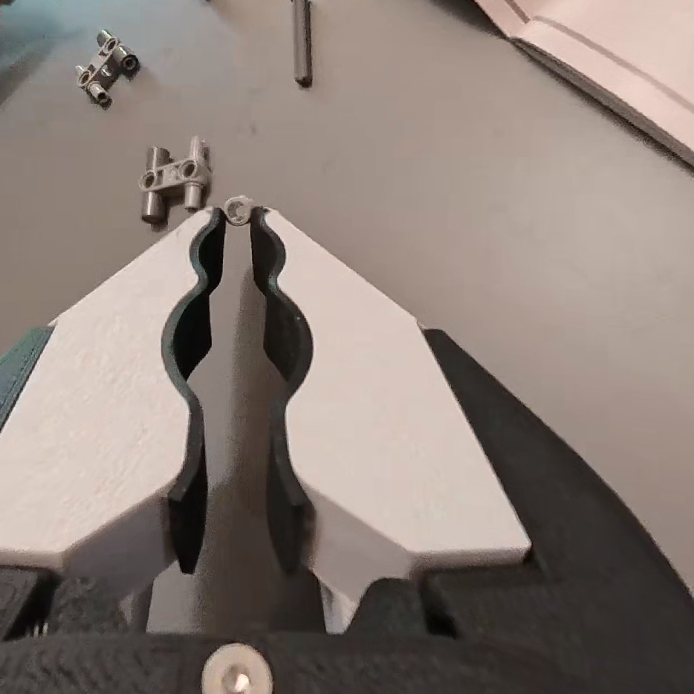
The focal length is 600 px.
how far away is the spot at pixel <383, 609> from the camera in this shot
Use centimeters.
6 centimeters

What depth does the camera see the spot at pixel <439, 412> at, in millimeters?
85 millimeters

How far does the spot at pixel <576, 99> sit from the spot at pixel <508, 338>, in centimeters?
6 centimeters

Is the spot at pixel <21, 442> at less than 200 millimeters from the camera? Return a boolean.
True

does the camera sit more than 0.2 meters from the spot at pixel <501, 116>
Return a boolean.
False

